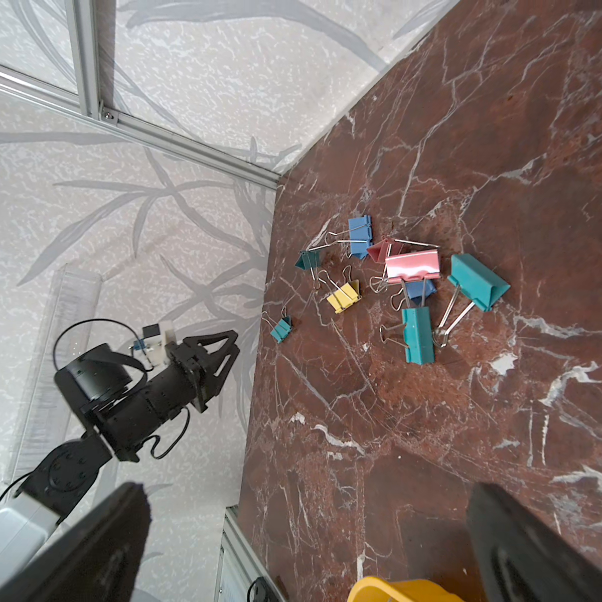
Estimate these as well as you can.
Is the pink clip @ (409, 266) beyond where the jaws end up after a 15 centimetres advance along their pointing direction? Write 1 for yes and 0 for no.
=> 1
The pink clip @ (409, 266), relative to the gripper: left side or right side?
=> right
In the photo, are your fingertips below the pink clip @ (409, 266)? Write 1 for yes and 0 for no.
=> 1
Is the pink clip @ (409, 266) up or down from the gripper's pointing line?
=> down
